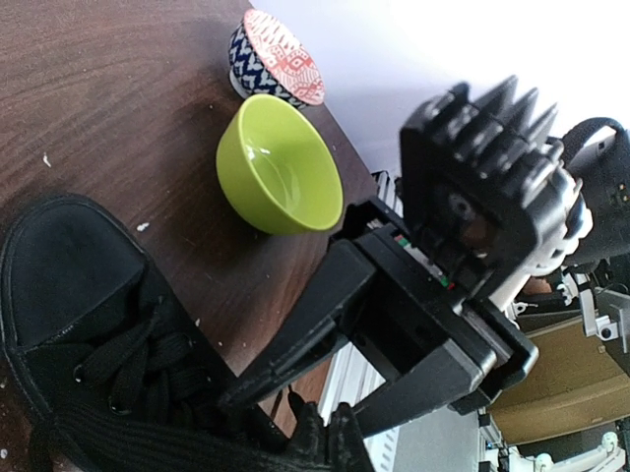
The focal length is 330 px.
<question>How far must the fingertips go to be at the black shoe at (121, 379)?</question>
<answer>0.073 m.</answer>
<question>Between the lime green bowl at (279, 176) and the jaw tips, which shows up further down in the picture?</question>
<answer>The jaw tips.</answer>
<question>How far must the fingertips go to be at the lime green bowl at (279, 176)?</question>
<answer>0.219 m.</answer>
